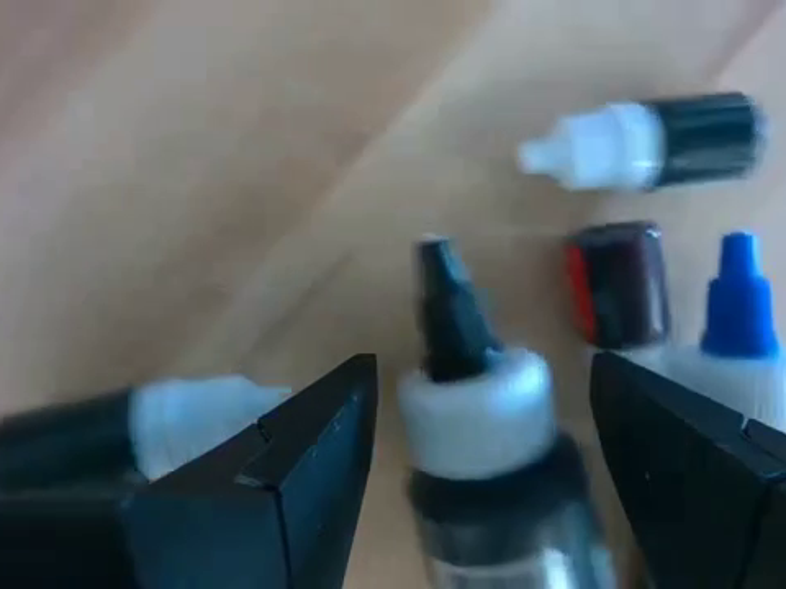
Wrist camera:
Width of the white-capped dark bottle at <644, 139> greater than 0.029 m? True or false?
False
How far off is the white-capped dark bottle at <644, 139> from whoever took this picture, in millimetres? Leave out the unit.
102
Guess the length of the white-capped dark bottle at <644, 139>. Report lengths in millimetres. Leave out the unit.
50
